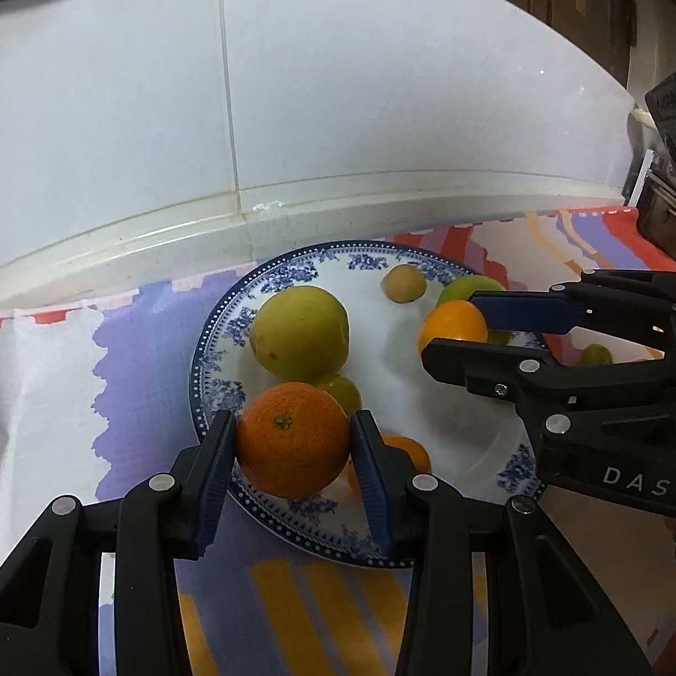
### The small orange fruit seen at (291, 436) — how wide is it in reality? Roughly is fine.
About 4 centimetres across.

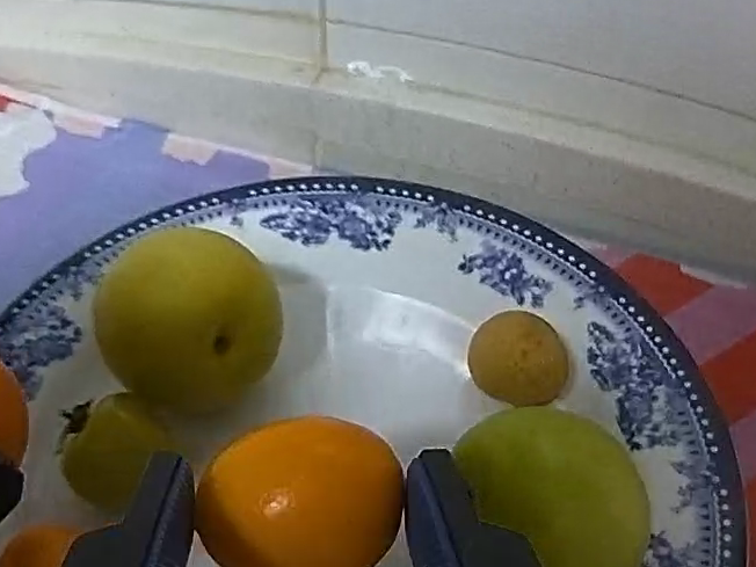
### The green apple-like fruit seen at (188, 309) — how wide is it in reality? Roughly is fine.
About 5 centimetres across.

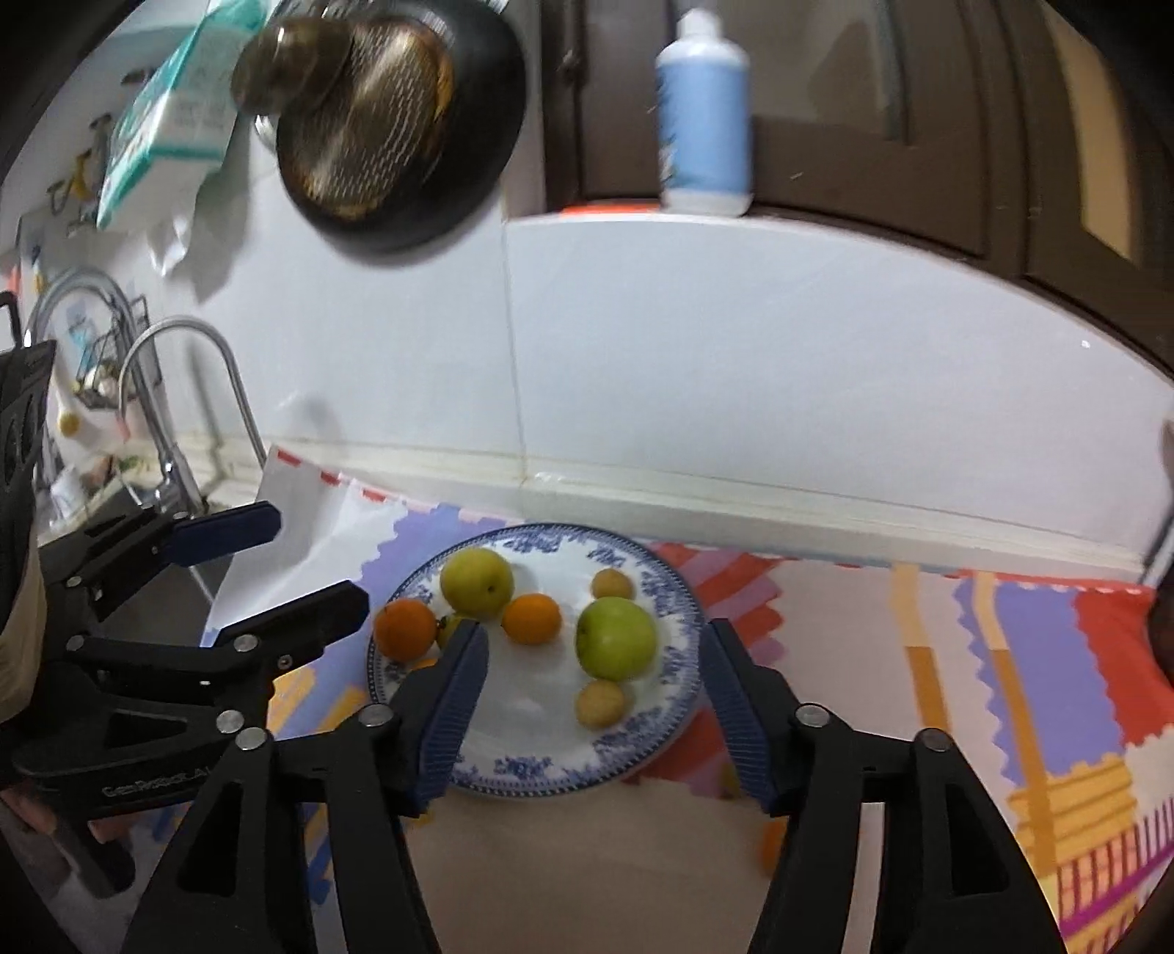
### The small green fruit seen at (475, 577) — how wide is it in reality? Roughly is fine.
About 5 centimetres across.

